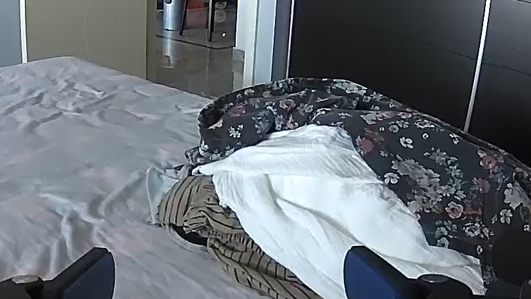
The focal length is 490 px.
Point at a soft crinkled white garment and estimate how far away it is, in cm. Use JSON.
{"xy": [313, 207], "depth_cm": 51.6}
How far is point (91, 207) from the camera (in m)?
0.672
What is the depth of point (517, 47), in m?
1.396
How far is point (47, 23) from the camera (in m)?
2.105
